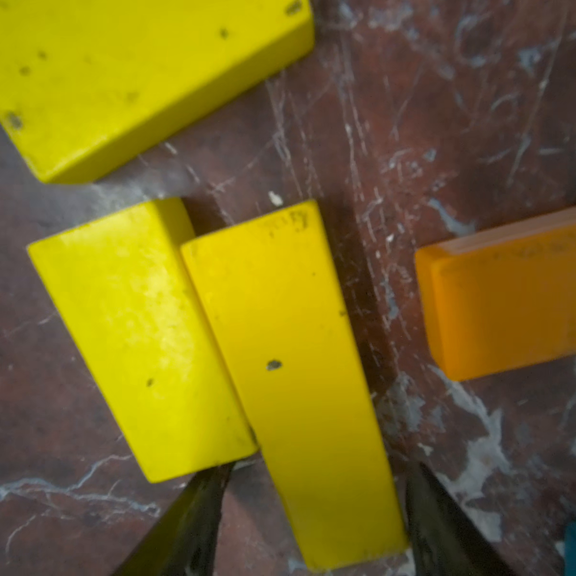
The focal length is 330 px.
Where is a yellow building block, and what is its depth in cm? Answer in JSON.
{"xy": [262, 267], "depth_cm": 6.8}
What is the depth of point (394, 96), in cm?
7.3
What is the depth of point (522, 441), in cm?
9.6
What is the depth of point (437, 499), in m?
0.077
